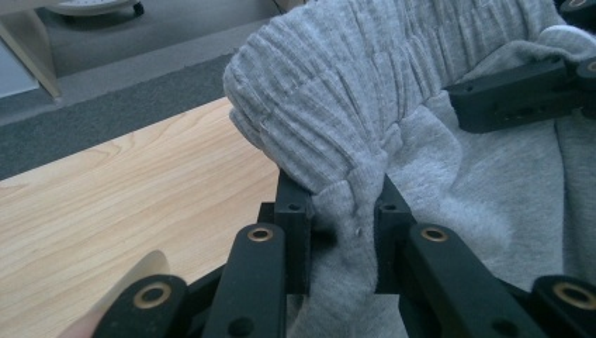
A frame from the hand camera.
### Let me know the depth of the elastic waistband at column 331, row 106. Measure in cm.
about 8.7 centimetres

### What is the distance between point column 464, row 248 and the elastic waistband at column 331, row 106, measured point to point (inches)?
about 1.9 inches

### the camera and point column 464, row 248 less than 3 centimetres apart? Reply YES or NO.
NO

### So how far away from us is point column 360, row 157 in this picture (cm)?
about 8.6 centimetres

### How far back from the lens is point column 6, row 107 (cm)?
about 114.5 centimetres

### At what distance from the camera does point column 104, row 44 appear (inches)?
about 56.6 inches

